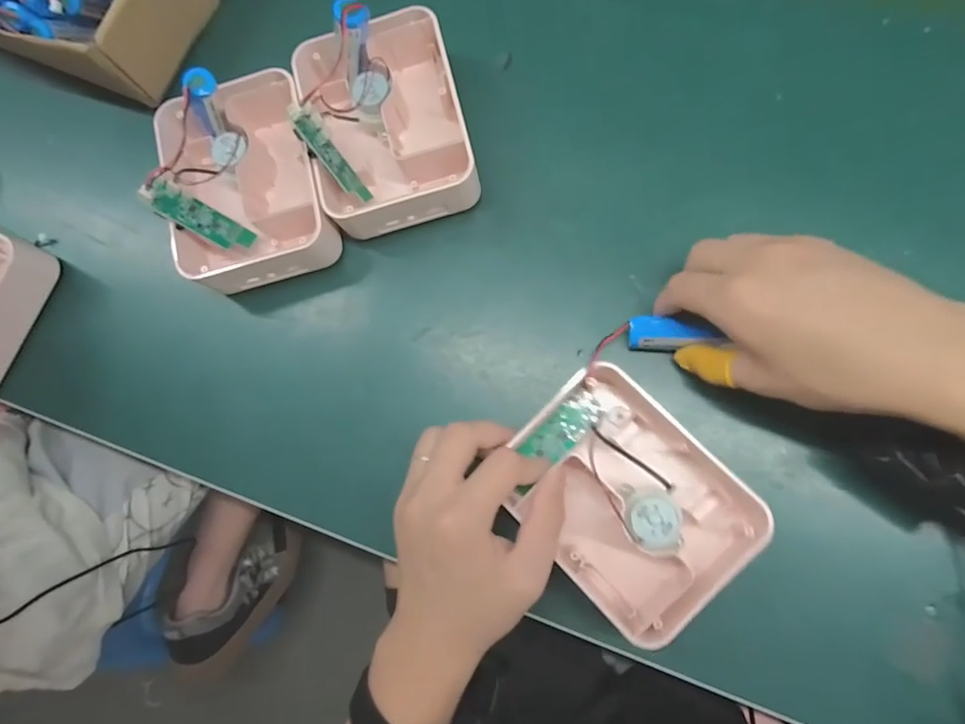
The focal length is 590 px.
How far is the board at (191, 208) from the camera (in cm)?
38.3
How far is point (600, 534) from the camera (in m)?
0.31
